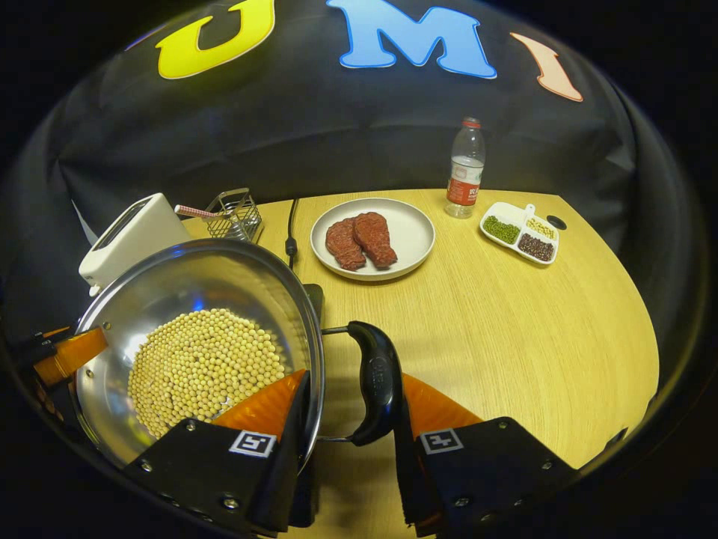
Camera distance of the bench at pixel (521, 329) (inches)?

10.5 in.

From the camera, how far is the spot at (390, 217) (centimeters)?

44.8 cm.

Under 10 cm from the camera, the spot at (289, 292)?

Nope.

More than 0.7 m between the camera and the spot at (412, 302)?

Nope.

